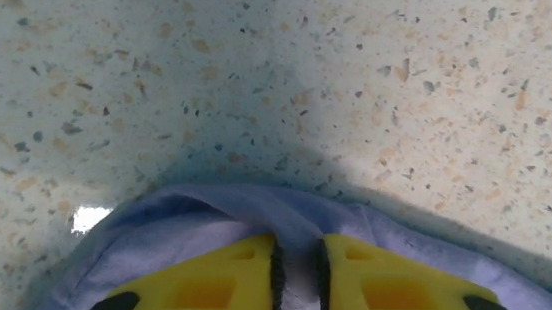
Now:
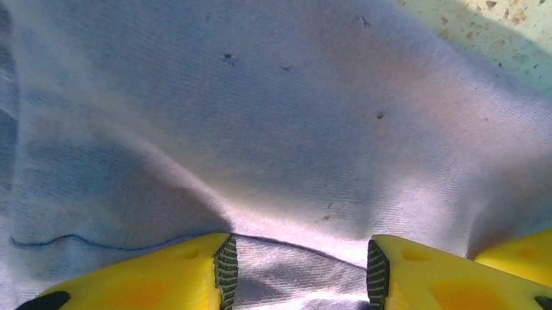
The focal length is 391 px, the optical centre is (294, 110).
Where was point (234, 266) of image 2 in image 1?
on the gripper
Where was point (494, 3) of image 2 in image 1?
[533, 167]
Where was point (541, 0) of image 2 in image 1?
out of view
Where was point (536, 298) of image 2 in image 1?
on the gripper
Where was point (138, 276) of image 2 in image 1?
on the gripper
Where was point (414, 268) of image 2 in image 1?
on the gripper
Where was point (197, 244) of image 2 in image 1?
on the gripper
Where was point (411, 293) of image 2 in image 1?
on the gripper
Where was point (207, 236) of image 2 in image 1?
on the gripper
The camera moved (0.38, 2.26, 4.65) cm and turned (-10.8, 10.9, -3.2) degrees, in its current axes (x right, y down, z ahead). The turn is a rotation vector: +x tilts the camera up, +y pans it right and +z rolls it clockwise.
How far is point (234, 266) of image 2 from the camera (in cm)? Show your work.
In image 1: it moves with the camera, so can't triangulate
Estimated depth ≈ 9.0 cm
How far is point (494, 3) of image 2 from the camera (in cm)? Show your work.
In image 1: (533, 167)
Lens distortion: small
With the camera's turn undone = (533, 167) rotated by (10.8, -10.9, 3.2) degrees = (437, 101)
Disparity in y = 101 − 3 = 98 px
Pixels from centre = 101 − 110 = -9 px
Depth = (focal length × move down − pixels from centre × move ahead) / disparity = (391 × 2.26 − (-9) × 4.65) / 98 = (883.66 − (-41.85)) / 98 = 925.51 / 98 = 9.4 cm
